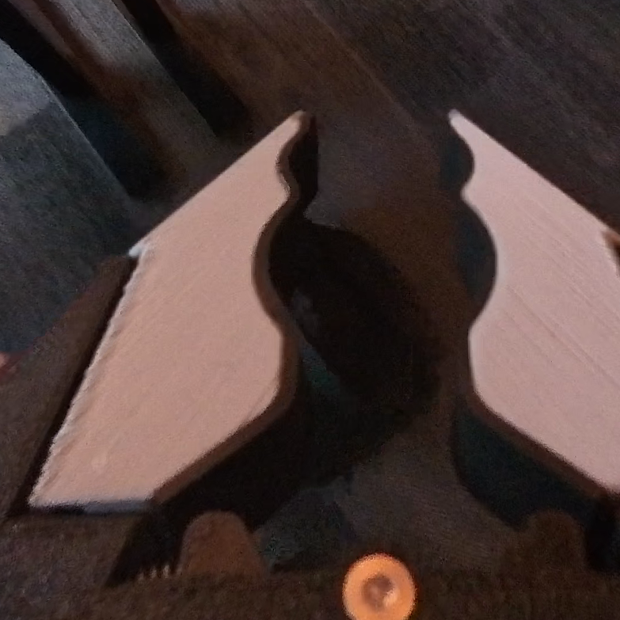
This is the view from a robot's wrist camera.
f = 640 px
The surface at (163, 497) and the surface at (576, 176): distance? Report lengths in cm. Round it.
113 cm.
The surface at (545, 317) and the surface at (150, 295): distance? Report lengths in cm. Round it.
5 cm.
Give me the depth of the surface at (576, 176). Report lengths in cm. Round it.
106 cm.
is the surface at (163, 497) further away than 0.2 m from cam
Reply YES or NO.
NO.
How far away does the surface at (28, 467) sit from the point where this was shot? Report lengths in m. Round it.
0.07 m.
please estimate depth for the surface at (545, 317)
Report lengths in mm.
82 mm.
